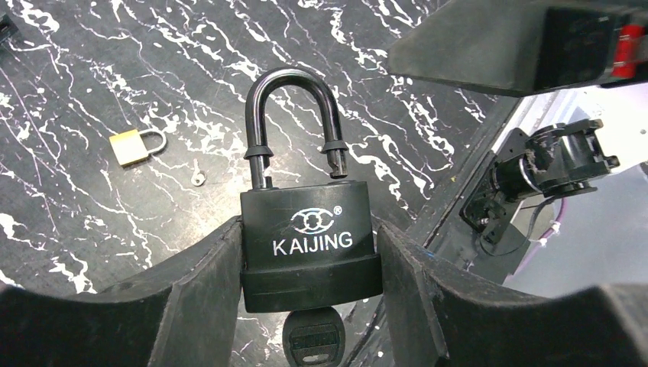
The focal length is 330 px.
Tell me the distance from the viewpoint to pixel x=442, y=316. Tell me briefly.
The image puts pixel x=442, y=316 at a depth of 7.4 centimeters.
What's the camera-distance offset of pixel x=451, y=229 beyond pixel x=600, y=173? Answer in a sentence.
Pixel x=451, y=229 is farther from the camera than pixel x=600, y=173 by 10.7 centimeters.
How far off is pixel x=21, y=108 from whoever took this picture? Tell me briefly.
The scene depth at pixel x=21, y=108 is 36.8 centimeters.
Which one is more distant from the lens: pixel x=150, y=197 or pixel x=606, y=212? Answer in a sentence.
Checking pixel x=150, y=197 against pixel x=606, y=212, the farther from the camera turns out to be pixel x=606, y=212.
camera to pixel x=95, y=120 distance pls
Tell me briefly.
The distance between the lens and pixel x=95, y=120 is 38.4 centimeters.
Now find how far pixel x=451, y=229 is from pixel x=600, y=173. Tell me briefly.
Going straight from pixel x=600, y=173 to pixel x=451, y=229 covers 17.9 centimeters.
